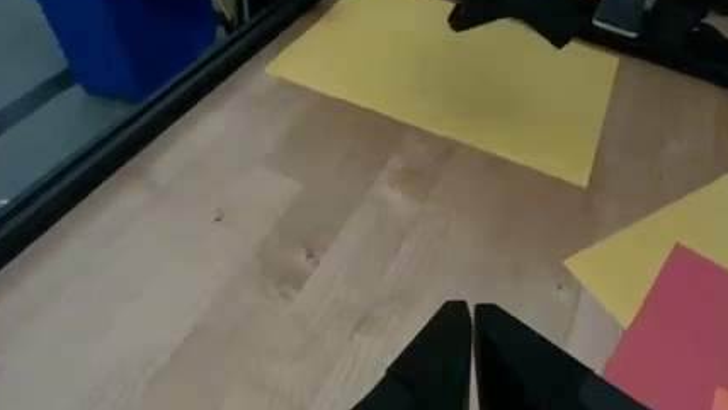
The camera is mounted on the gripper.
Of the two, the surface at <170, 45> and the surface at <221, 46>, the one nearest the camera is the surface at <221, 46>.
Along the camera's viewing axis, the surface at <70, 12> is 1454 mm out.
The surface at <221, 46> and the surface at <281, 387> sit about 317 mm from each other.
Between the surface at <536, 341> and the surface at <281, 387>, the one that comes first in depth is the surface at <536, 341>.
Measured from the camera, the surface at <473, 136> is 482 mm away.
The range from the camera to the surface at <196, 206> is 407 mm.
